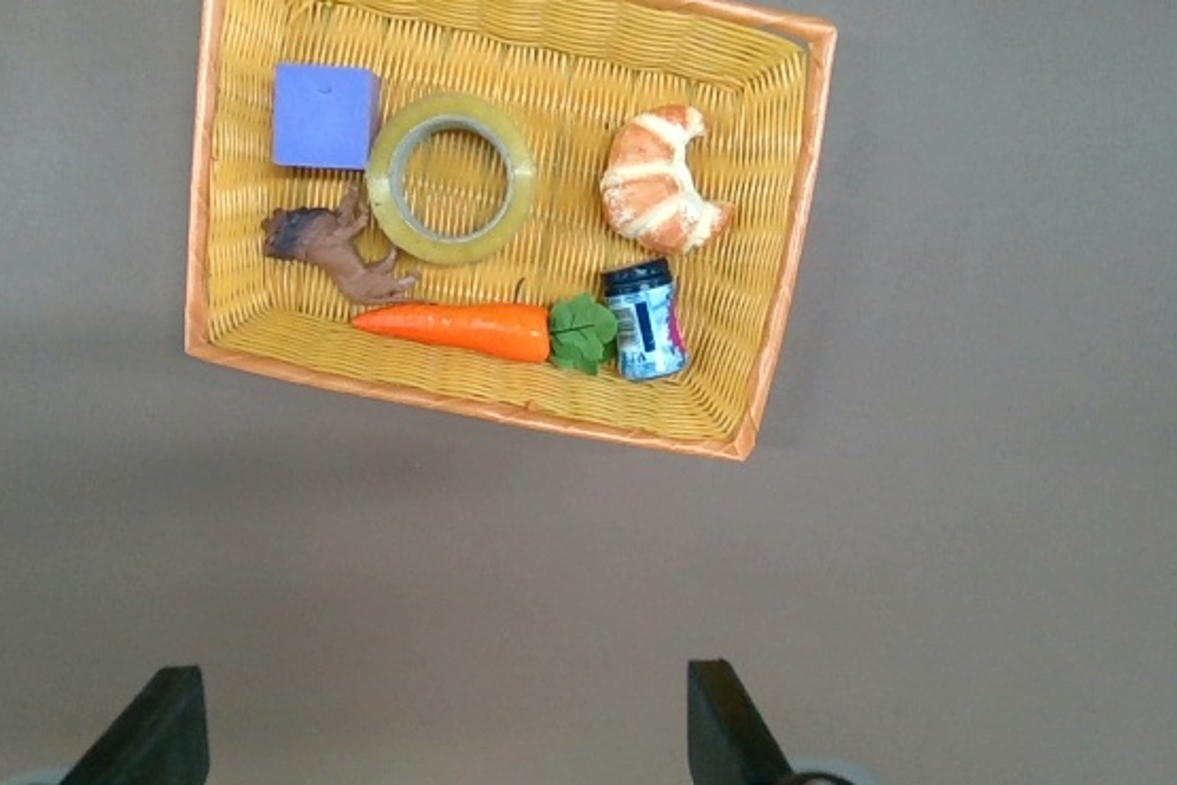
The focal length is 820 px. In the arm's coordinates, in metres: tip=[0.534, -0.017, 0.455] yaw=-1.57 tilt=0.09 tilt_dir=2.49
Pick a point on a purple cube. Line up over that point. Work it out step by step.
Purple cube: pixel (325, 107)
Spot straight below the gripper: (513, 352)
Offset right in the picture ~ -0.114 m
Offset up in the picture ~ 0.161 m
Picture right, in the arm's axes = (cos(yaw), sin(yaw)) = (cos(-1.57), sin(-1.57)) = (0.001, -1.000)
Picture up, in the arm's axes = (-sin(yaw), cos(yaw)) = (1.000, 0.001)
Move = offset right * picture right + offset up * picture up = -0.114 * (0.001, -1.000) + 0.161 * (1.000, 0.001) = (0.161, 0.114) m
New position = tip + move = (0.534, -0.017) + (0.161, 0.114) = (0.695, 0.097) m
Length of the move = sqrt(0.161**2 + 0.114**2) = 0.197 m
Already lined up (within 0.02 m)? 0.197 >= 0.02, so no
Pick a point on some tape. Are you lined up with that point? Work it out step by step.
Tape: pixel (440, 113)
Spot straight below the gripper: (513, 352)
Offset right in the picture ~ -0.046 m
Offset up in the picture ~ 0.160 m
Picture right, in the arm's axes = (cos(yaw), sin(yaw)) = (cos(-1.57), sin(-1.57)) = (0.001, -1.000)
Picture up, in the arm's axes = (-sin(yaw), cos(yaw)) = (1.000, 0.001)
Move = offset right * picture right + offset up * picture up = -0.046 * (0.001, -1.000) + 0.160 * (1.000, 0.001) = (0.160, 0.046) m
New position = tip + move = (0.534, -0.017) + (0.160, 0.046) = (0.694, 0.029) m
Length of the move = sqrt(0.160**2 + 0.046**2) = 0.166 m
Lined up (within 0.02 m)? 0.166 >= 0.02, so no
